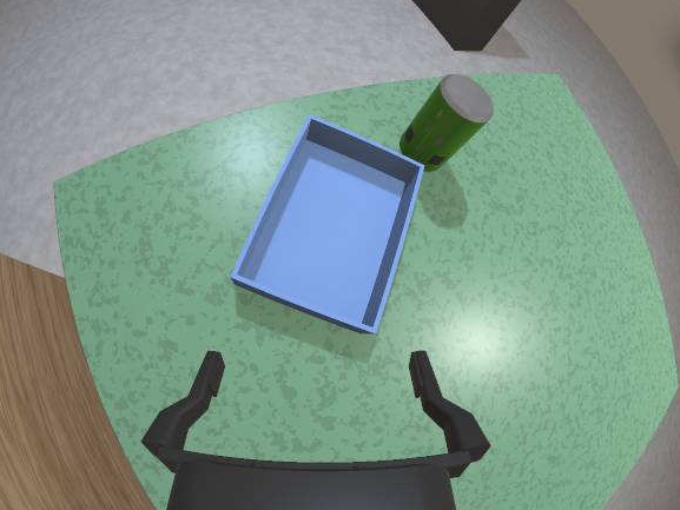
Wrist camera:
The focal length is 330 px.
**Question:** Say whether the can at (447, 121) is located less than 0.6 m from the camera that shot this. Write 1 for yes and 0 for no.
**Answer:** 1

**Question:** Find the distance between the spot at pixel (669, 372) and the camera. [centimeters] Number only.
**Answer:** 46.9

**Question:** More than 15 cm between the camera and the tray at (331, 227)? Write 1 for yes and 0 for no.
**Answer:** 1

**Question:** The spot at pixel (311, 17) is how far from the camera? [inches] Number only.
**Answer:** 55.5

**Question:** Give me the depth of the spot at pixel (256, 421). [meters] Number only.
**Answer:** 0.292

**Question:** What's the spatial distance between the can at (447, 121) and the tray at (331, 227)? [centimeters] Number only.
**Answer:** 16.7

